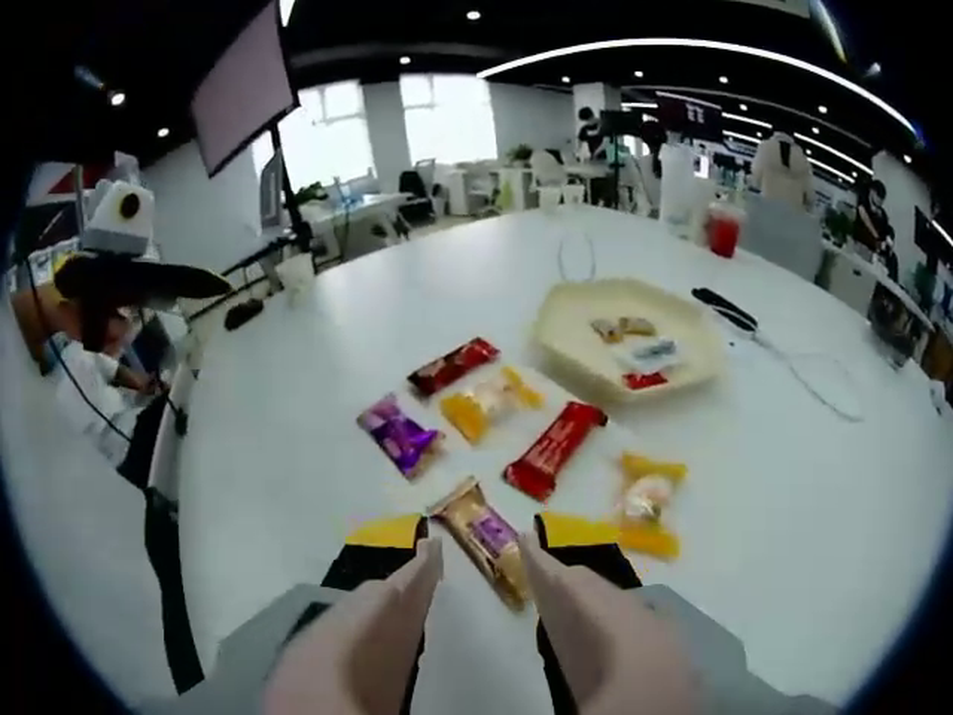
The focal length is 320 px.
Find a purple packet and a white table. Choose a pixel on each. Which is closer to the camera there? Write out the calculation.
Purple packet: at (398, 434), depth: about 23.0 cm
White table: at (298, 492), depth: about 20.7 cm
Comparison: 20.7 < 23.0
Closer: white table
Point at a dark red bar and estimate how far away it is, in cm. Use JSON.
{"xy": [453, 365], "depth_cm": 29.5}
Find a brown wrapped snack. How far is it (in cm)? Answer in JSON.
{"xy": [480, 542], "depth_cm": 15.8}
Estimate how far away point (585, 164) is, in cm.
326.4
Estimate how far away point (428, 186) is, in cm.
223.5
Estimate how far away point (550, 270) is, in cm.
49.1
